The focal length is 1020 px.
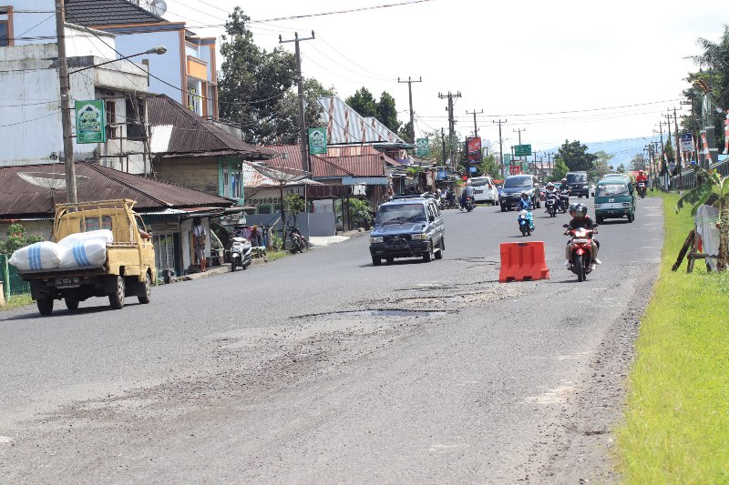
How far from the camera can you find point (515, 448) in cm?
732

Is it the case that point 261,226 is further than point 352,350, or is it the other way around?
point 261,226

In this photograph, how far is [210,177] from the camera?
50.1 meters

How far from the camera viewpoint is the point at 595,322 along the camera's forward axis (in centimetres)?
1502

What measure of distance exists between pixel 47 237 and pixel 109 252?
16734 mm

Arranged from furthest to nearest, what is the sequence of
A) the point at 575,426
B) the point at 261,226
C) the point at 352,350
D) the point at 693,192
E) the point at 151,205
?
1. the point at 261,226
2. the point at 151,205
3. the point at 693,192
4. the point at 352,350
5. the point at 575,426

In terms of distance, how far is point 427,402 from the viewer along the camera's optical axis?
9188 millimetres

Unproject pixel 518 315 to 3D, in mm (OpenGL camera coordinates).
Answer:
(2435, -1156, -16234)

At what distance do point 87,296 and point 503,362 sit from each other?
1278 cm

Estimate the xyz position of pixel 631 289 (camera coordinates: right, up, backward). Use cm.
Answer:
(529, -94, -2033)

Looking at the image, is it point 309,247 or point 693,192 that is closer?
point 693,192

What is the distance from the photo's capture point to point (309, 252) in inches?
1932

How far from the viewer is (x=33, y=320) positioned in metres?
20.4

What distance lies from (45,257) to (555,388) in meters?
13.8

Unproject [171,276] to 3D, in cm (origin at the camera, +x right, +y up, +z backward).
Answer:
(-674, -118, -3578)

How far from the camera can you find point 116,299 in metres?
21.7

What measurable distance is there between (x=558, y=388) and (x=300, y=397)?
245 cm

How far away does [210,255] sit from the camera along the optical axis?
43969 mm

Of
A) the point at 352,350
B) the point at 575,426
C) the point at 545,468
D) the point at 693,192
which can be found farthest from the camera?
the point at 693,192

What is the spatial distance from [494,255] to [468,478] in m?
29.0

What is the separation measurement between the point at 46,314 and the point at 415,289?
793 cm

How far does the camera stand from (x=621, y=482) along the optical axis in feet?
20.2

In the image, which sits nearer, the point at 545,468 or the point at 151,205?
the point at 545,468
